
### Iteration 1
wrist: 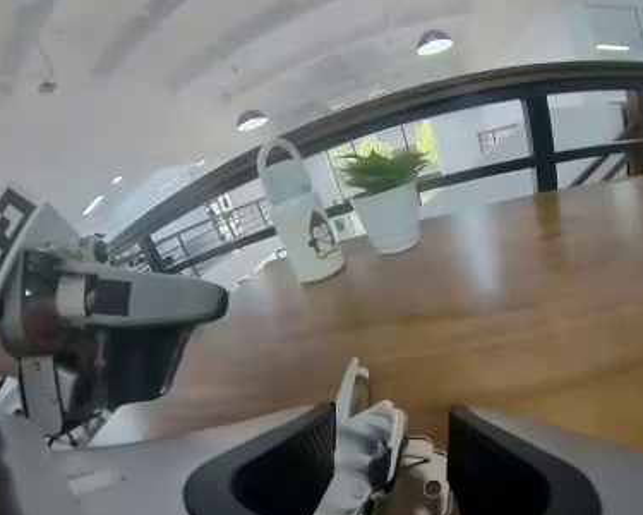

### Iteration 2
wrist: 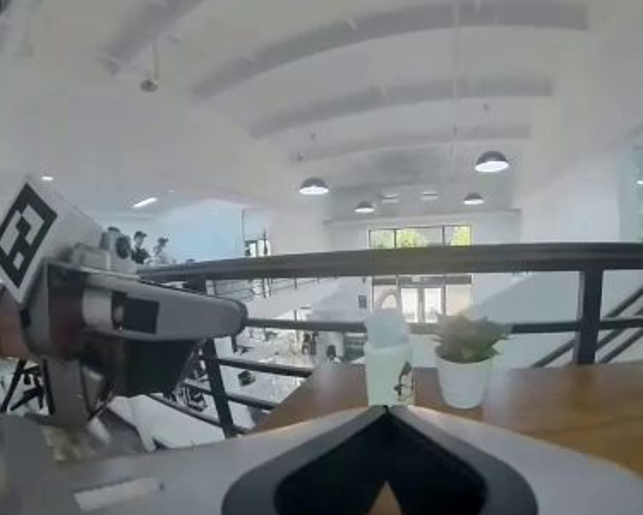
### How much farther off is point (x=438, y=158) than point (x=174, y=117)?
107.5 centimeters

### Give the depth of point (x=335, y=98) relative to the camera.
402.3 centimeters

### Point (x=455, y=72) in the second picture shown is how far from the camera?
298.0 centimeters

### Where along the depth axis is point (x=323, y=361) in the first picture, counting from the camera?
22.1 centimeters

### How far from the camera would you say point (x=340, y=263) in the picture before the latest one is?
41.2 centimeters

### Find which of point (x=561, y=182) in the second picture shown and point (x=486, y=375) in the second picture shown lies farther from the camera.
point (x=561, y=182) in the second picture shown

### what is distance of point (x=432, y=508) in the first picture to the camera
7.7 centimeters

